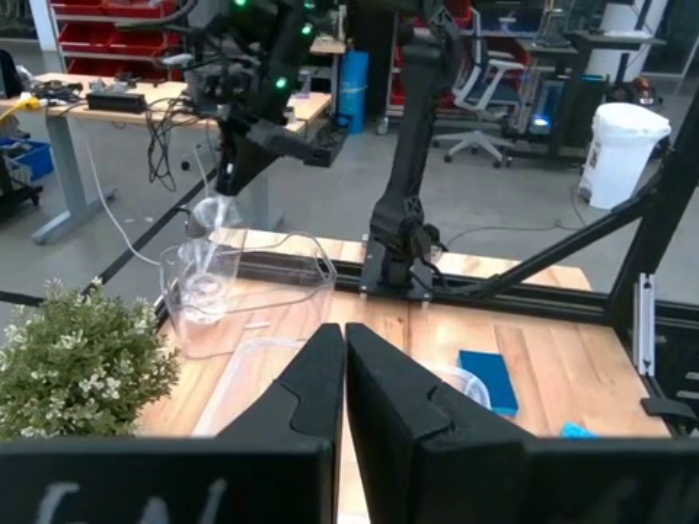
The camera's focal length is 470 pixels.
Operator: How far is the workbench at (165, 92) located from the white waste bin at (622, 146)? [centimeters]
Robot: Approximately 272.9 cm.
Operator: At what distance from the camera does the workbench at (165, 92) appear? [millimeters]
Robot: Estimated at 2329 mm.
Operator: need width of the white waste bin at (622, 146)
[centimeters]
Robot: Approximately 35.6 cm.
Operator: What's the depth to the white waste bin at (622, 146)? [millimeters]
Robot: The depth is 2896 mm.
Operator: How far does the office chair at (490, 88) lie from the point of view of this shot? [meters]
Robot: Somewhere near 3.561 m.
